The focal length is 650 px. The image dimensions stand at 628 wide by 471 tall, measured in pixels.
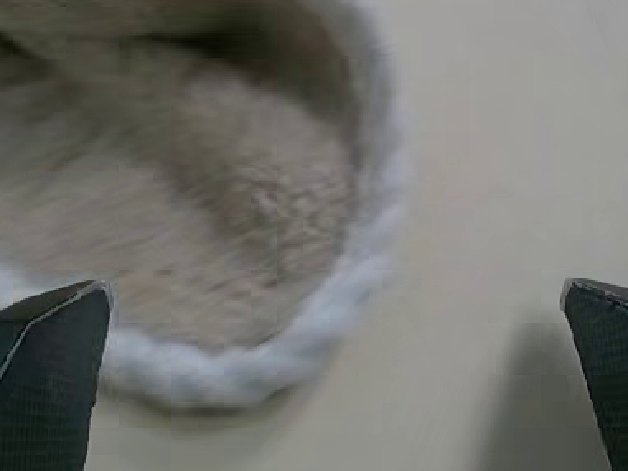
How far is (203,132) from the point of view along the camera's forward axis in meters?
0.120

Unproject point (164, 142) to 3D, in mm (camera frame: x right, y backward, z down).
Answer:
(-28, -120, -17)

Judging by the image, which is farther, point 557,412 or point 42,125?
point 42,125

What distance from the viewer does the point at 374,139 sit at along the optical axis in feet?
0.378

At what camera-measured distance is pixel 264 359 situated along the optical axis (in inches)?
3.90

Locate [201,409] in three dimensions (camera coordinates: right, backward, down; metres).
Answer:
(-0.017, -0.096, 0.026)

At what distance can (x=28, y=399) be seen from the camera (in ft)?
0.227

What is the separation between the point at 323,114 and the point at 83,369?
6.1 cm

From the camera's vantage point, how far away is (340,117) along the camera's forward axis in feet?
0.385

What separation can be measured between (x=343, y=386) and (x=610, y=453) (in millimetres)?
37

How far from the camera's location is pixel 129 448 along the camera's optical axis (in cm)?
9.2

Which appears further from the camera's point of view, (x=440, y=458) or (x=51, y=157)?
(x=51, y=157)

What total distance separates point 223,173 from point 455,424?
0.057 meters

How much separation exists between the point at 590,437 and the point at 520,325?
19mm

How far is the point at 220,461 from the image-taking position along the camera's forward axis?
3.61 inches

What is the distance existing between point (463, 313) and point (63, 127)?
0.274 ft

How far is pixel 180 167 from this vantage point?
118 millimetres

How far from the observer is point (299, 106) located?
119 millimetres

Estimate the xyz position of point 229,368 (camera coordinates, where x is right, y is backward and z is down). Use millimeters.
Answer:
(-13, -99, 20)

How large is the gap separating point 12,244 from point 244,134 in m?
0.047
